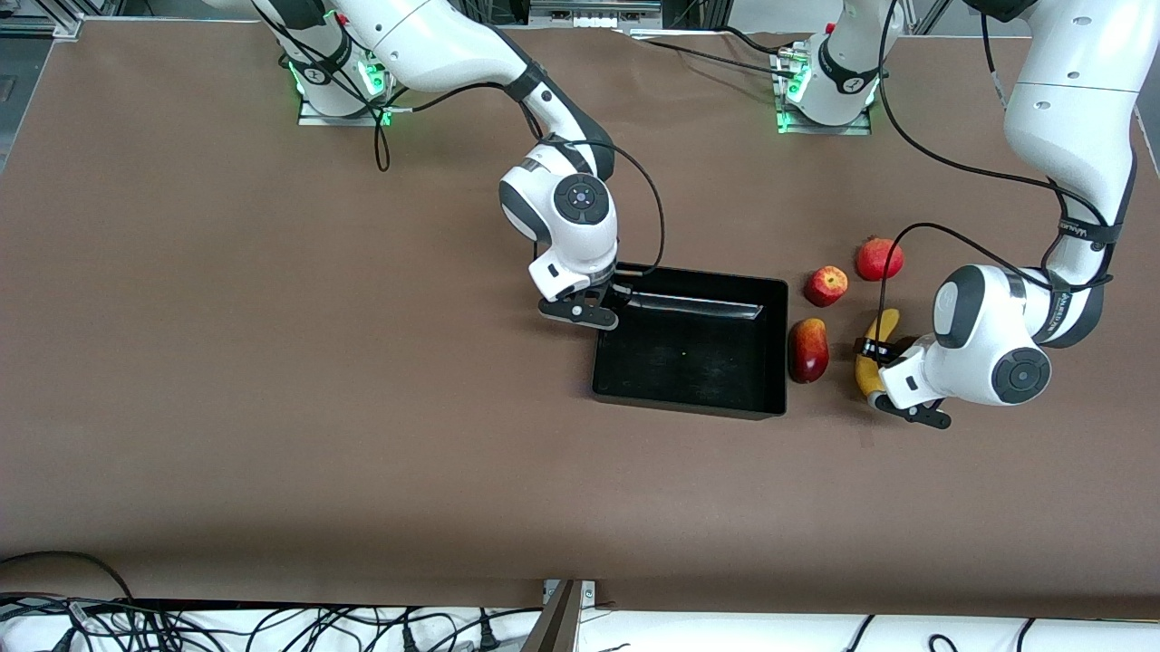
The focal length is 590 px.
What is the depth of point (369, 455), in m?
1.035
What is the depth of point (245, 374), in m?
1.082
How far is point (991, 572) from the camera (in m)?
0.974
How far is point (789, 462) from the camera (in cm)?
103.1
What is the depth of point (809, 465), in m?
1.030
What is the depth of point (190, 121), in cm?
125.3
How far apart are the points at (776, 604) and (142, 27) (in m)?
1.770
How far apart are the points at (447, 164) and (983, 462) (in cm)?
115.2
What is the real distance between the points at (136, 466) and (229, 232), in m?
0.464
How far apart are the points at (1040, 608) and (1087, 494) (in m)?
0.216
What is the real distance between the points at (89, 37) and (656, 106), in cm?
128.2
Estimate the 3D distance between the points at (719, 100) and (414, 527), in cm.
104.5
